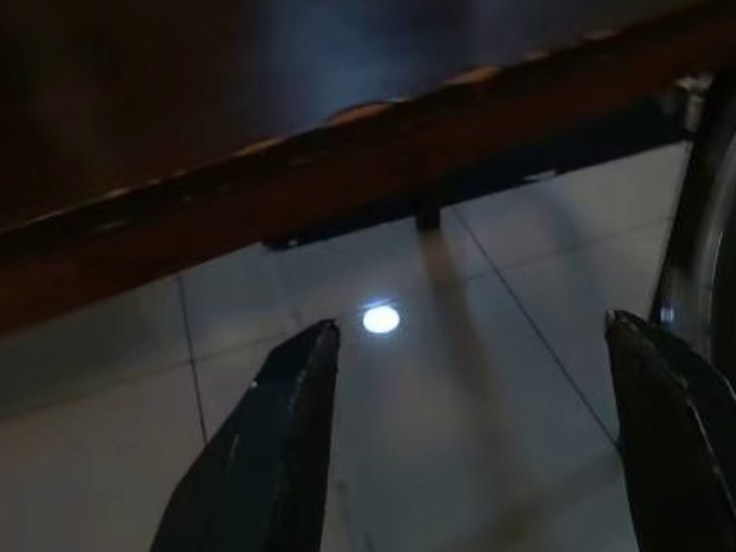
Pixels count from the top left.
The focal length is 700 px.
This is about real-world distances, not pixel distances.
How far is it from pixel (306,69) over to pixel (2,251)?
194 millimeters
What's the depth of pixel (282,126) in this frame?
374 millimeters
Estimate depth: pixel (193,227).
374 millimeters
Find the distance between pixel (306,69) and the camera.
422 millimeters
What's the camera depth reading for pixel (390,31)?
454 millimeters
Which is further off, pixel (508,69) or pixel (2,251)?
pixel (508,69)
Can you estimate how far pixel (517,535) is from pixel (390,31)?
675 millimeters
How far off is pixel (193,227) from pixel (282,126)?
71 millimeters
